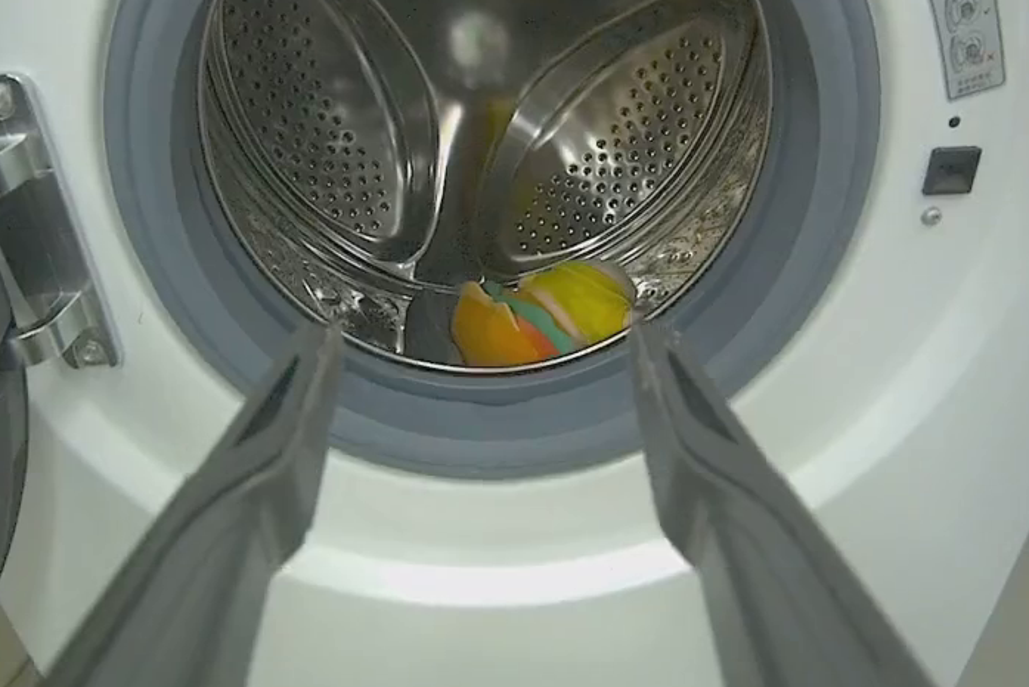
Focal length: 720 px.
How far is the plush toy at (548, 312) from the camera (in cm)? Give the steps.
True span ≈ 15.8 cm
Endpoints: (451, 333), (634, 295)
Span in the image = √((634 - 451)² + (333 - 295)²) = 187 px
Distance from the camera = focal length · true span / span in the image = 720 · 15.8 / 187 = 60.8 cm
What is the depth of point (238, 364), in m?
0.363
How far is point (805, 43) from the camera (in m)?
0.299
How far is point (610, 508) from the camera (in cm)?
41.8
